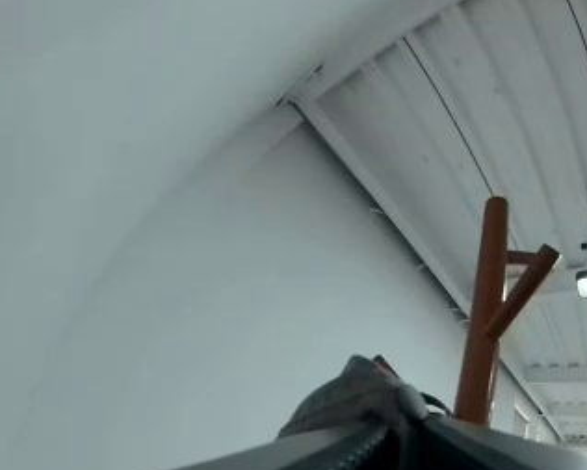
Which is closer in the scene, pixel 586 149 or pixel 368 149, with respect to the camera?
pixel 586 149

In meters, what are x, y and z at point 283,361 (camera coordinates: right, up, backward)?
(-0.066, -0.523, -1.138)

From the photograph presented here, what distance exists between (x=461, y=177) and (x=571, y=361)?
2.626 m

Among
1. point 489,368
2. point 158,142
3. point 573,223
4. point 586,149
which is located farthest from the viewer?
point 573,223

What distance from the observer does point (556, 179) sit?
3.288 ft

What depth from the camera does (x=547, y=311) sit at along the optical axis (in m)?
1.571

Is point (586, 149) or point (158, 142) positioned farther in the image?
point (586, 149)

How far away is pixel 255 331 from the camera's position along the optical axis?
1126 mm

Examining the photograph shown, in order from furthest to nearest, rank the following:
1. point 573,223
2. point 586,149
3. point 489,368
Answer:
1. point 573,223
2. point 586,149
3. point 489,368

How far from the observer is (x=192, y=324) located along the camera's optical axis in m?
1.024

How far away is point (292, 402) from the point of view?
1.099 meters

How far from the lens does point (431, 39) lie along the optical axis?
3.314 ft

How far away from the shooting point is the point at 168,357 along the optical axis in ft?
3.112

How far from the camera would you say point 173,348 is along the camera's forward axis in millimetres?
966

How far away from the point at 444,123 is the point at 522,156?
0.430 metres

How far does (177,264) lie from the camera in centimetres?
105.7

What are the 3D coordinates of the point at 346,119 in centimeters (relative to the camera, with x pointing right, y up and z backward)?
(24.5, 60.5, -144.2)

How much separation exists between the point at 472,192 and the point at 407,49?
32.64 inches

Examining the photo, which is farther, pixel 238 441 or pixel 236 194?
pixel 236 194

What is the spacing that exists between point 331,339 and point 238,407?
0.522m

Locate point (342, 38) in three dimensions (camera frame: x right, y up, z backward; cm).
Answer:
(12.8, 73.0, -96.3)

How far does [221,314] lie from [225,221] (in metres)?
0.362

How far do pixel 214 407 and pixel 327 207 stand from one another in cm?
104.7
